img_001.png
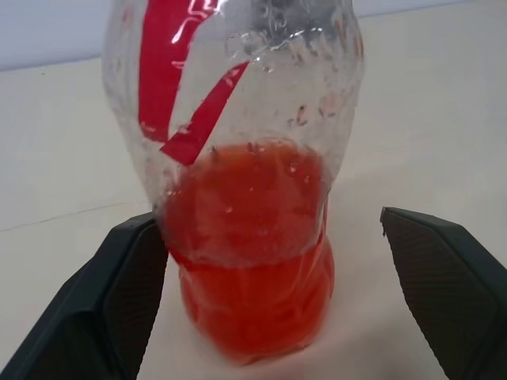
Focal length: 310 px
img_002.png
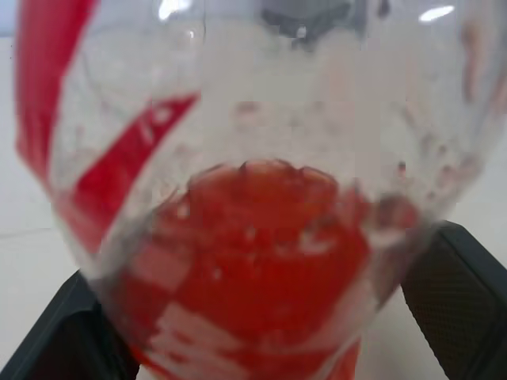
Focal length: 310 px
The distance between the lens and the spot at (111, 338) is 6.7 cm.
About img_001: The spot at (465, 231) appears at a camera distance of 7.4 cm.
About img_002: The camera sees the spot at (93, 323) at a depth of 6.3 cm.
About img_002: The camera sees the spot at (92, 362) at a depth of 6.5 cm.
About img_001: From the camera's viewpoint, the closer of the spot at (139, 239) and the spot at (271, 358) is the spot at (139, 239).
